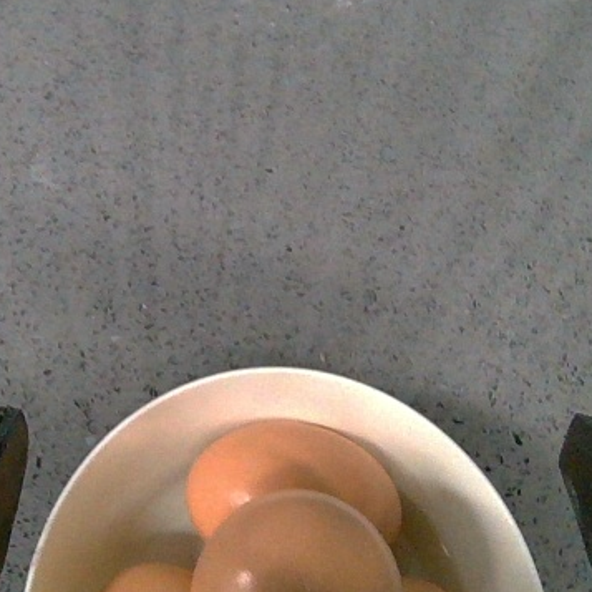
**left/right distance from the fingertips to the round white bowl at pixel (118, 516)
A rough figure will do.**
left: 4 centimetres

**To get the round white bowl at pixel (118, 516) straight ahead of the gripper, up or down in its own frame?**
down

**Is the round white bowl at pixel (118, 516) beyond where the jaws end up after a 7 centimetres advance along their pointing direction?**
nope

